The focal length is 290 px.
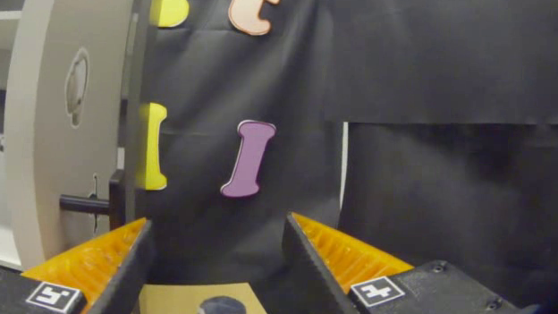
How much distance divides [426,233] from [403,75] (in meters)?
0.475

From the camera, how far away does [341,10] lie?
2.887 feet

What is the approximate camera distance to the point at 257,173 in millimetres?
988

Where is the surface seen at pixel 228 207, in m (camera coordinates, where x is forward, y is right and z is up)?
(0.978, -0.169, -0.203)

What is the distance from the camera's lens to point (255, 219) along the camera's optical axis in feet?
3.398

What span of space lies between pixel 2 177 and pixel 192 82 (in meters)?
0.645

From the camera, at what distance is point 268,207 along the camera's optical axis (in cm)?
104.2

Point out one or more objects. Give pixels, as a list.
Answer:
- dark handle (87, 204)

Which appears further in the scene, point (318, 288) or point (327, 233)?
point (327, 233)

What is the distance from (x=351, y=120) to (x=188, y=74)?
0.545m

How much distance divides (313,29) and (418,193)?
0.734 meters

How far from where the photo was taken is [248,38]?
0.866 m

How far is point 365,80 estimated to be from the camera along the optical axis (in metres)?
0.825

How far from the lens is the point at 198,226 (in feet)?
3.120

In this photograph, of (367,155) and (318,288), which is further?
(367,155)

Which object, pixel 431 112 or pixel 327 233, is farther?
pixel 431 112

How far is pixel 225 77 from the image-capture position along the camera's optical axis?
0.861m

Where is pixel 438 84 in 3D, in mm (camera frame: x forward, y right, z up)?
(613, 412, 175)
